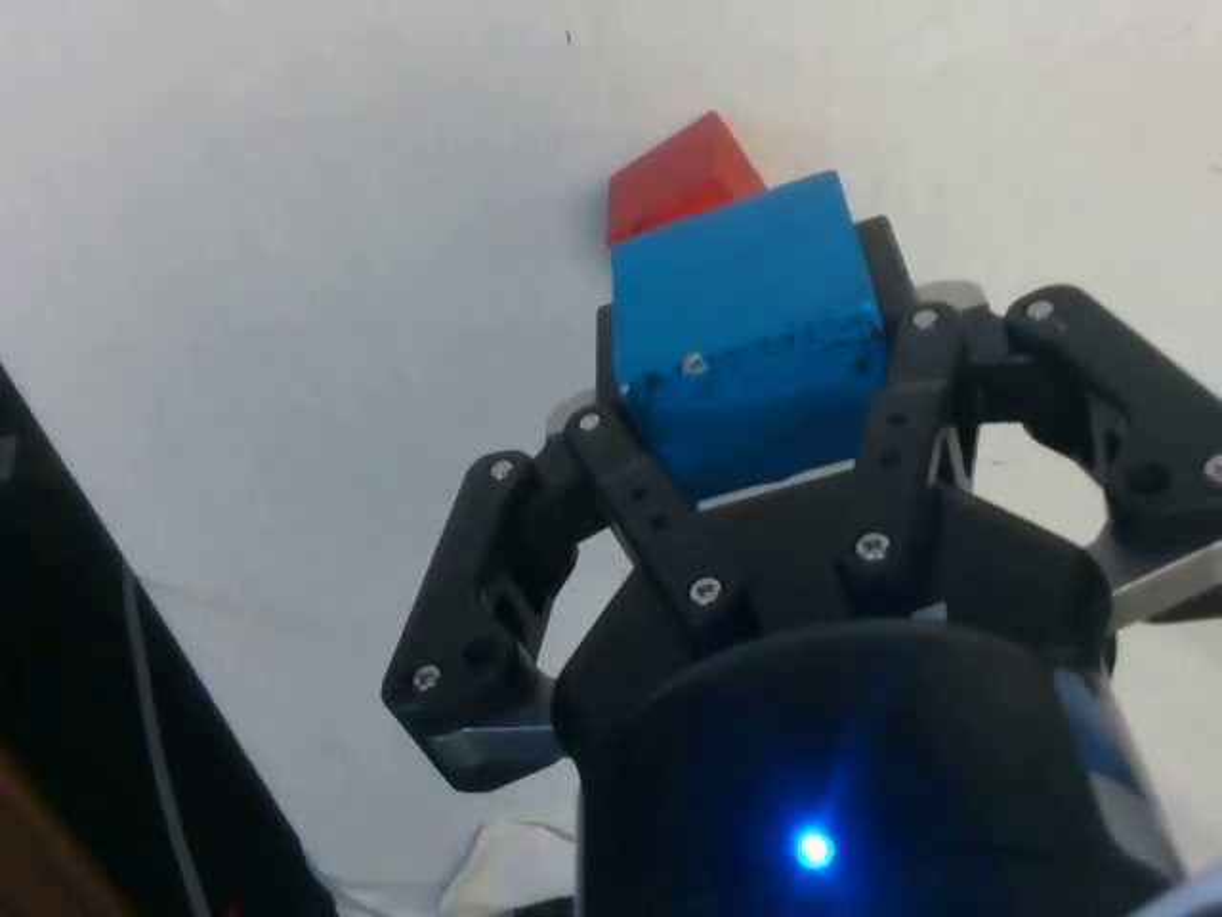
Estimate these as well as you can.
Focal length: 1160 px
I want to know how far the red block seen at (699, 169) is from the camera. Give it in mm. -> 419
